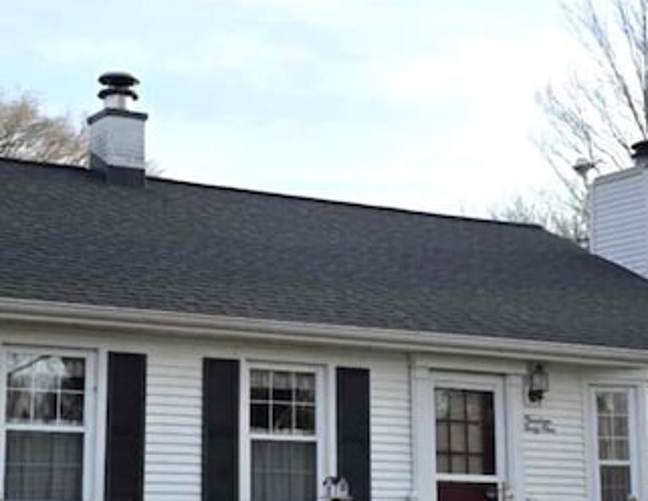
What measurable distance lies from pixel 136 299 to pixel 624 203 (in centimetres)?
841

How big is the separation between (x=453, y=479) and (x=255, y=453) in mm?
2022

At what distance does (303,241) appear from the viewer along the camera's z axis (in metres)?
14.8

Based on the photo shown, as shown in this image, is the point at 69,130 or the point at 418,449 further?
the point at 69,130

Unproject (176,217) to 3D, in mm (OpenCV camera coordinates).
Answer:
(-1518, -342, 14440)

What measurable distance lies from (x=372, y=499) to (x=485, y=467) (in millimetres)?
1390

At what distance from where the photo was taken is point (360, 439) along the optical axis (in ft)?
40.4

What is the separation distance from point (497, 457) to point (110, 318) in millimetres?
4180

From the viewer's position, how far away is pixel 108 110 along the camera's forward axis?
15.4m

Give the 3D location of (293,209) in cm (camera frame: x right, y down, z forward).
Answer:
(-35, -48, 1621)

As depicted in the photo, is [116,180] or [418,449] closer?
[418,449]

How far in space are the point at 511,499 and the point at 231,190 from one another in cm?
593

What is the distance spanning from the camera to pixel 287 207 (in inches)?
638

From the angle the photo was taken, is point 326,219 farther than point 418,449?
Yes

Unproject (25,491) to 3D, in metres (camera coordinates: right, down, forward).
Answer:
(-2.34, 1.89, 10.88)

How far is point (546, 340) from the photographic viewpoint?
13205mm

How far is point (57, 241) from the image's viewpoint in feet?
40.7

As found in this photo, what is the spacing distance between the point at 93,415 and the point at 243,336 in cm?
141

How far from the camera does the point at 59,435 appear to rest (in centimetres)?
1105

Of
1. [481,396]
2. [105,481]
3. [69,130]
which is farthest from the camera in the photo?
[69,130]

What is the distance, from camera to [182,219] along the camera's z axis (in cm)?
1441

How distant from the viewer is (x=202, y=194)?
15.6 meters

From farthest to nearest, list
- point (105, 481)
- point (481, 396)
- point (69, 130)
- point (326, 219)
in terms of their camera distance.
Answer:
1. point (69, 130)
2. point (326, 219)
3. point (481, 396)
4. point (105, 481)
